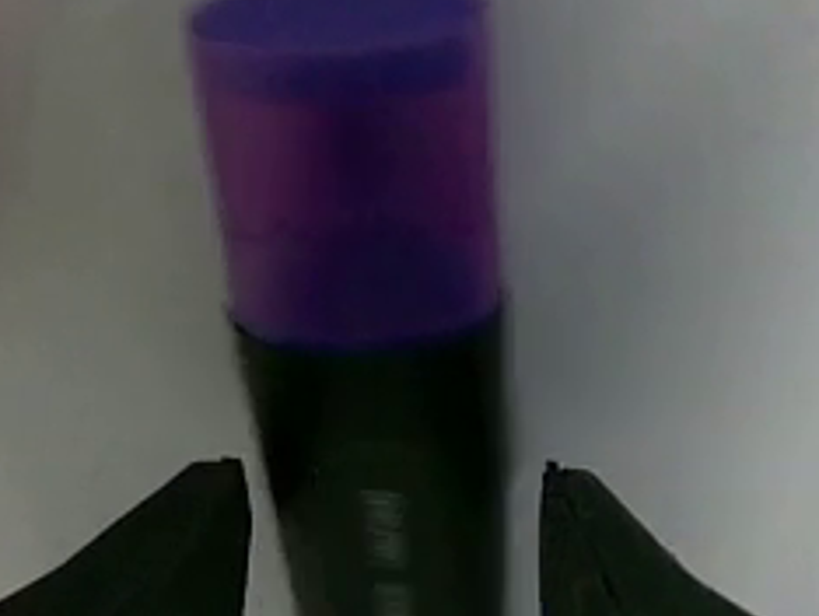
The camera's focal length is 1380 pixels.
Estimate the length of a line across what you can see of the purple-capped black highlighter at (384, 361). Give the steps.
Physical size: about 2.6 cm
Edges: (244, 369), (503, 356)
Apparent size = sqrt((503 - 244)^2 + (369 - 356)^2) = 259 px
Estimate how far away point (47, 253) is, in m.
0.142
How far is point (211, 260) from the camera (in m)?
0.143
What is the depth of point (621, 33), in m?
0.127
